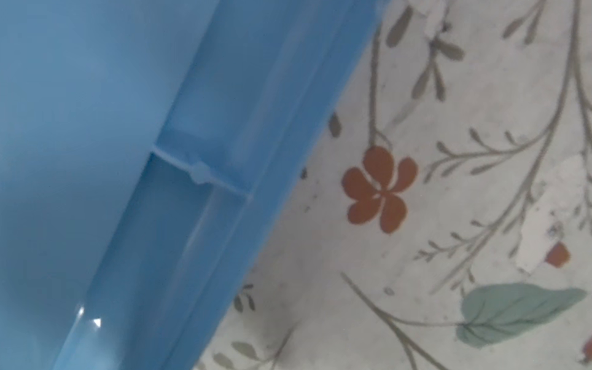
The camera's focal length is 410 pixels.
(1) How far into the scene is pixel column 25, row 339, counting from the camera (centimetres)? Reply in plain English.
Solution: 7.7 cm, roughly.
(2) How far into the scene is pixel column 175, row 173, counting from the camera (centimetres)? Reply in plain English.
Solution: 8.0 cm, roughly.
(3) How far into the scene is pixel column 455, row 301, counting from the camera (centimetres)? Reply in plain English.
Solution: 12.3 cm, roughly.
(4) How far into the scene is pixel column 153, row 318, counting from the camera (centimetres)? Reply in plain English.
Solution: 8.6 cm, roughly.
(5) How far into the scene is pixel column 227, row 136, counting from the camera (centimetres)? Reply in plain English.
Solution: 8.2 cm, roughly.
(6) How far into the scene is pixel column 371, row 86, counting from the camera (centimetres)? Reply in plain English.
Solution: 9.8 cm, roughly.
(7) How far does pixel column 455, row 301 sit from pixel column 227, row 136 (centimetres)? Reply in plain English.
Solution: My estimate is 7.5 cm.
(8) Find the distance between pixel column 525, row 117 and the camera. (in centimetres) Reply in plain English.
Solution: 11.4 cm or so.
